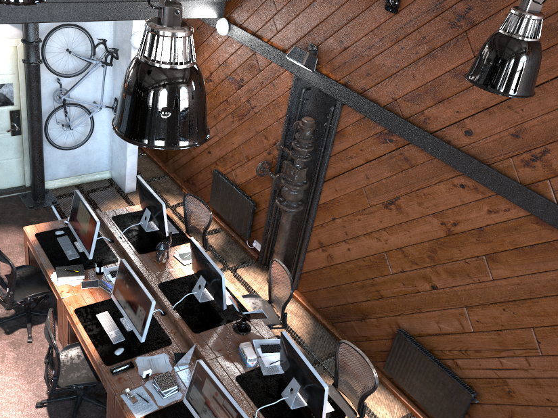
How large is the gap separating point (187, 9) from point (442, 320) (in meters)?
4.78

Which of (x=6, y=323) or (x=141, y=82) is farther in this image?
(x=6, y=323)

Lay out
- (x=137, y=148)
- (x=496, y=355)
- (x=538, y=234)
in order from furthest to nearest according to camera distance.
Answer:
(x=137, y=148)
(x=496, y=355)
(x=538, y=234)

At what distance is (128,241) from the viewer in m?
7.00

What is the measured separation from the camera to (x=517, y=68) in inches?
148

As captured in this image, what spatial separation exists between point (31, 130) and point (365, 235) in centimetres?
472

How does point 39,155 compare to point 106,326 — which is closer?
point 106,326

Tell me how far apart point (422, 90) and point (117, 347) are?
3.73 metres

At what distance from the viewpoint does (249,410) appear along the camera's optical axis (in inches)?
207

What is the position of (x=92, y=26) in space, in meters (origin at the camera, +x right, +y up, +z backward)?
(-2.56, 2.50, -8.17)

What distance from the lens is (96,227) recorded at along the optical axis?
628cm

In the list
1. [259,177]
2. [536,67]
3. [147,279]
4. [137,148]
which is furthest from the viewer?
[137,148]

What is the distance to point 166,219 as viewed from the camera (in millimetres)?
6931

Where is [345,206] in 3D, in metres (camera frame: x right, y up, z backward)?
(0.75, 0.03, -6.80)

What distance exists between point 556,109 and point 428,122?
1.20 meters

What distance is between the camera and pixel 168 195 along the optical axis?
9415 millimetres

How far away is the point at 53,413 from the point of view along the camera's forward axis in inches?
224

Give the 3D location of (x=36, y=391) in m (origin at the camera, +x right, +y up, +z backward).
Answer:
(-2.41, -1.82, -5.86)

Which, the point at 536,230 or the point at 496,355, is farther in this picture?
the point at 496,355

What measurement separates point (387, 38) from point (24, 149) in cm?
553

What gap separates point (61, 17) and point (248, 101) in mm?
2471

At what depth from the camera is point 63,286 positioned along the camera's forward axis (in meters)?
6.15

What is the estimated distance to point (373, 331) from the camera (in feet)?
22.5
